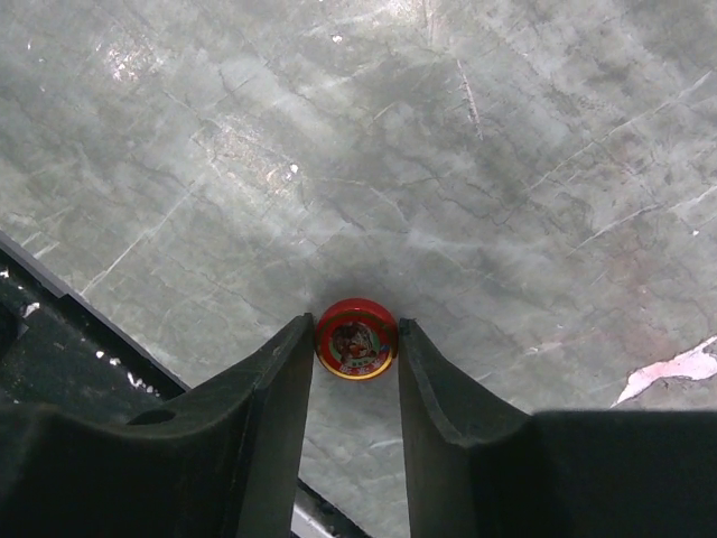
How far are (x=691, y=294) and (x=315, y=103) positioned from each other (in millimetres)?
122

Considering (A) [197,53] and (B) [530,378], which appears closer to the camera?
(A) [197,53]

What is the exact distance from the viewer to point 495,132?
0.129 meters

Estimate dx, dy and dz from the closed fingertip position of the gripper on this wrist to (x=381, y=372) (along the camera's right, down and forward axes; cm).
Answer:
(0.8, 1.4, 0.0)

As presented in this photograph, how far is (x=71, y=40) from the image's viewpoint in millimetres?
131

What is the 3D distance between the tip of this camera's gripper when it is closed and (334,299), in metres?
0.011

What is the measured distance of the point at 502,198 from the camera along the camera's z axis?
0.135 metres

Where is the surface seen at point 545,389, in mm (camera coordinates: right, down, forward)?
(61, 39, 156)

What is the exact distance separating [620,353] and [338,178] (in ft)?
0.335

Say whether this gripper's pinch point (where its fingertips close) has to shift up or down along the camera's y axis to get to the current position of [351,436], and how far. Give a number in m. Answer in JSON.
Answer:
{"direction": "down", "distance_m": 0.040}

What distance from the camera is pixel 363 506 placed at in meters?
0.180

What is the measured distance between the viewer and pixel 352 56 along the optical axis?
12.6cm

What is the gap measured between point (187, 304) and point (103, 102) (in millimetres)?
63

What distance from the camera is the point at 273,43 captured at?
0.126 meters

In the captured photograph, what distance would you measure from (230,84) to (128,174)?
4.1cm

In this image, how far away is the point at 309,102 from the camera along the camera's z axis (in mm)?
131

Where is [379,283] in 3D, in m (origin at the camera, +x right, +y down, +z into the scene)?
(0.006, 0.004, 0.148)

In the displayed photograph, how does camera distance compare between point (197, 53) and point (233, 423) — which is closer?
point (233, 423)

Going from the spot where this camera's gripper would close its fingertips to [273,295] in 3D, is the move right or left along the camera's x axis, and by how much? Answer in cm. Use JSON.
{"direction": "left", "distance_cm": 2.5}

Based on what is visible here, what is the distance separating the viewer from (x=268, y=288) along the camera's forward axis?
0.152 metres

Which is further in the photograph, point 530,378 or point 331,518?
point 331,518

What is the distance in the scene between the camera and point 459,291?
14.6 centimetres

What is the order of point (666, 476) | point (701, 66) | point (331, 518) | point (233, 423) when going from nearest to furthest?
point (666, 476) → point (233, 423) → point (701, 66) → point (331, 518)

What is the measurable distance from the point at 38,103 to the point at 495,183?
130 mm

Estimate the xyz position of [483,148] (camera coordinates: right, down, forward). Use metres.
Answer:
(0.034, -0.033, 0.131)

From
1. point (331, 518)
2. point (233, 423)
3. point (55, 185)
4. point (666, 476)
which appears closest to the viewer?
point (666, 476)
